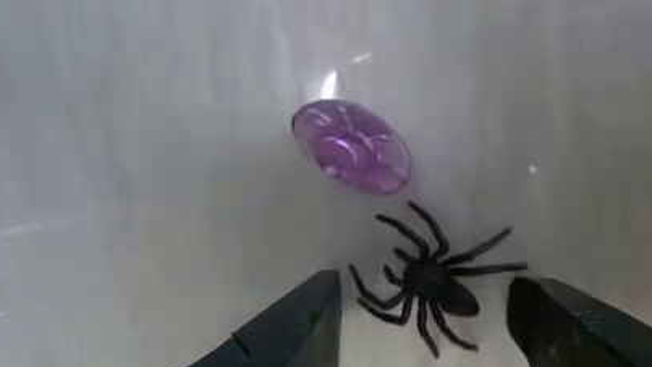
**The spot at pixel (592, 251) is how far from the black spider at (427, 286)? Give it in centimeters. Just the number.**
3.2

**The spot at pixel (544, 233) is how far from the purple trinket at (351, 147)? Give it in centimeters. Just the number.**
4.0

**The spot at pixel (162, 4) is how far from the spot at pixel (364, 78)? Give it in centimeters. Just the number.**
3.9

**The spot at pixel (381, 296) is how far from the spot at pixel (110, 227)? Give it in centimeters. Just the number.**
5.7

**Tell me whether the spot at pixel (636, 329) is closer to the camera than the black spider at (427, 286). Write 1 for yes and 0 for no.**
1

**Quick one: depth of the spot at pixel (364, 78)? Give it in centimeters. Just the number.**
9.7

